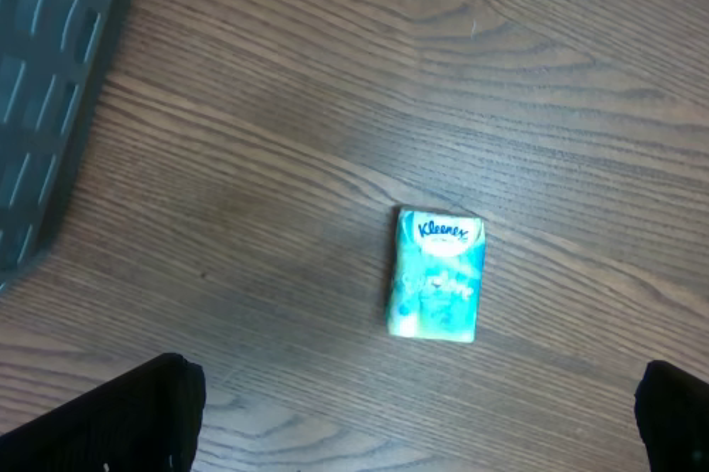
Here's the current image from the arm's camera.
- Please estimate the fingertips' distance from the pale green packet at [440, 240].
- ~17.5 cm.
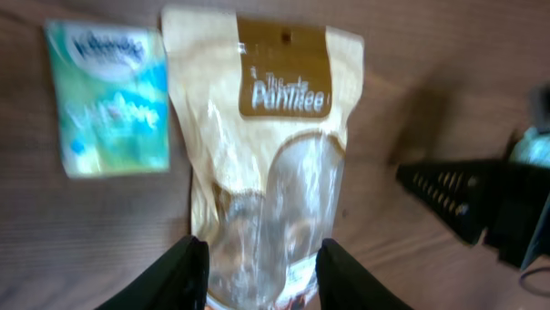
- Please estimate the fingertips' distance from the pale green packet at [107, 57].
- ~11.4 cm.
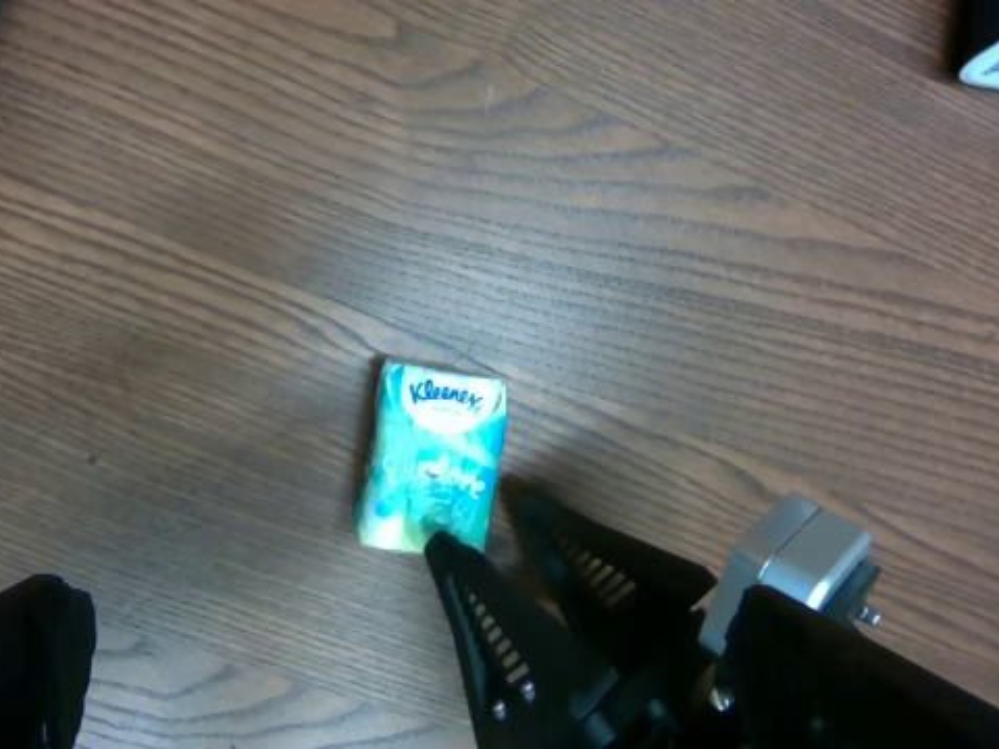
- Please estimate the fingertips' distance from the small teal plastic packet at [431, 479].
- ~17.4 cm.
